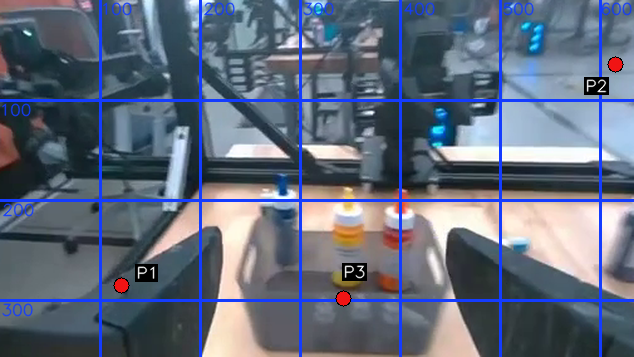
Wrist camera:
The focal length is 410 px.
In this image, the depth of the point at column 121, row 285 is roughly 7 cm.
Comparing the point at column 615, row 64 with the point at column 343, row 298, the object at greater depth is the point at column 615, row 64.
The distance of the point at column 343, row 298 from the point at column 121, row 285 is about 30 cm.
